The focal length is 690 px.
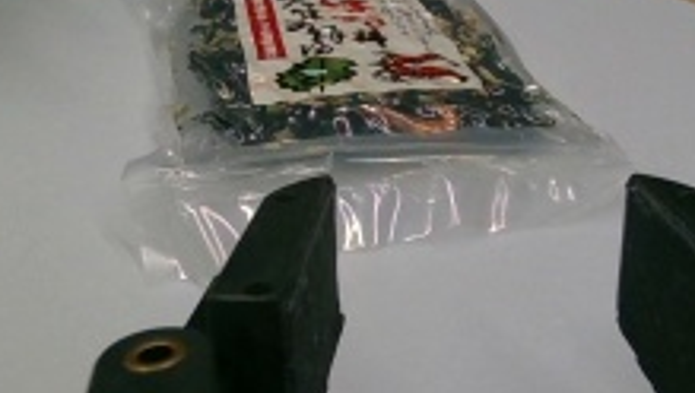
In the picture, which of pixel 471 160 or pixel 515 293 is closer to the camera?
pixel 515 293

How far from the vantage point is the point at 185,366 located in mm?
70

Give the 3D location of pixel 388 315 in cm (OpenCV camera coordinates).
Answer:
(1.4, 3.7, 21.9)

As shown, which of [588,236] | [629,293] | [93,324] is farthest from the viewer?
[588,236]

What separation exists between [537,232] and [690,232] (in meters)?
0.173

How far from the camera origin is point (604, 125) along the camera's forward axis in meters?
0.307

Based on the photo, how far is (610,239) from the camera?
0.806 ft

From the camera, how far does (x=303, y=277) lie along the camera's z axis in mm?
80

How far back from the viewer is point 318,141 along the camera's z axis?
0.858 ft

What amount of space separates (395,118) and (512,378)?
11.6cm

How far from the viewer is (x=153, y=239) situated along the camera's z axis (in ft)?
0.815

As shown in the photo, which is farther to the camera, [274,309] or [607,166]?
[607,166]

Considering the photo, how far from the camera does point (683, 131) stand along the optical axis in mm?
303

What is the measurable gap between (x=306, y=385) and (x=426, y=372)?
128 millimetres

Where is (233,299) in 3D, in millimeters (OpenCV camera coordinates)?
(-12, 11, 74)

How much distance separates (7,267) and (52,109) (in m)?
0.099

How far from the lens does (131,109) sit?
0.315m

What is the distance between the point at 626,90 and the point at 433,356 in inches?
7.81

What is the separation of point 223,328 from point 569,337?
162 millimetres

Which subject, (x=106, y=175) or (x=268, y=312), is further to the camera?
(x=106, y=175)

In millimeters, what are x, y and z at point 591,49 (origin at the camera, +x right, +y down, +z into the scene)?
(135, -82, 368)

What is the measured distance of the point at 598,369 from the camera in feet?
0.658

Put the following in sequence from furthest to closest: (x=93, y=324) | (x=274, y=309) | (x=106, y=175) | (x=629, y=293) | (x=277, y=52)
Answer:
(x=277, y=52) > (x=106, y=175) > (x=93, y=324) > (x=629, y=293) > (x=274, y=309)
